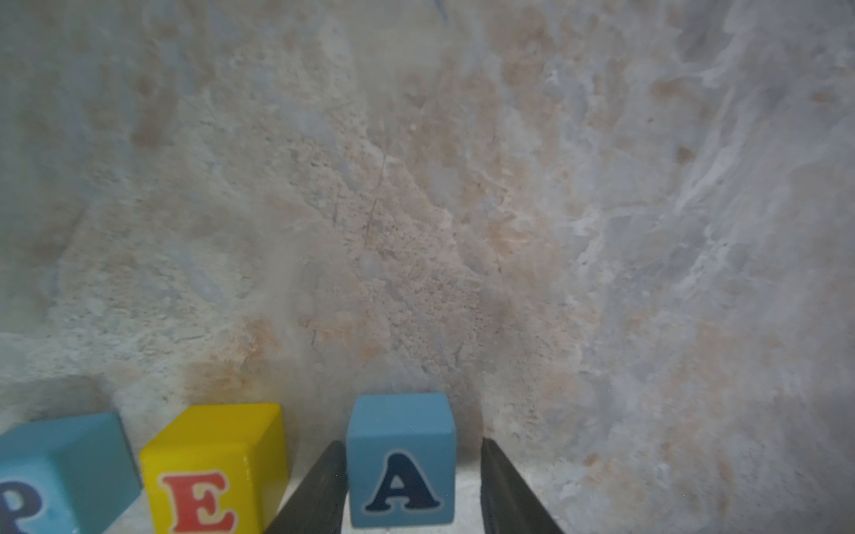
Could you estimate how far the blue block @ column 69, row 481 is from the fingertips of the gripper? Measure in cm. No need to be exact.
9 cm
